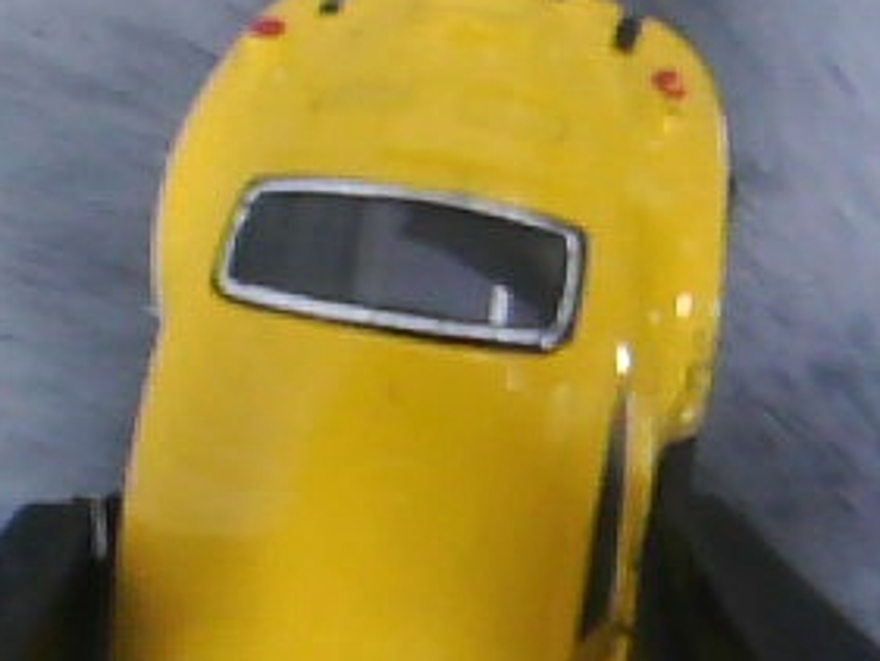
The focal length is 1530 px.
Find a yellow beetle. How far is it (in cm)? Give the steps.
Location: (443, 214)
Edge pixels: (128, 500), (635, 559)
Apparent span = sqrt((635 - 128)^2 + (559 - 500)^2) = 510 px
True span ≈ 3.7 cm
Depth = focal length * true span / apparent span = 1530 * 3.7 / 510 = 11.1 cm
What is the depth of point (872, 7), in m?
0.148
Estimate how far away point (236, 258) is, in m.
0.114
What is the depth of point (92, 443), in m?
0.179
